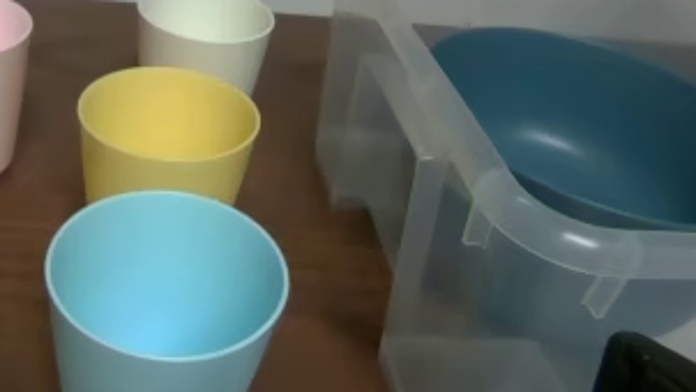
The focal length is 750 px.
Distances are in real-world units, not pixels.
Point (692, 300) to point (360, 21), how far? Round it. 0.17 meters
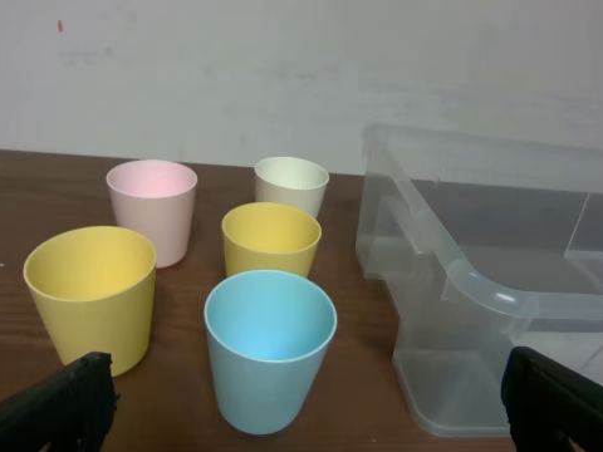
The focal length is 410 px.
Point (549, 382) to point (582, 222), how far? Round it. 0.51 meters
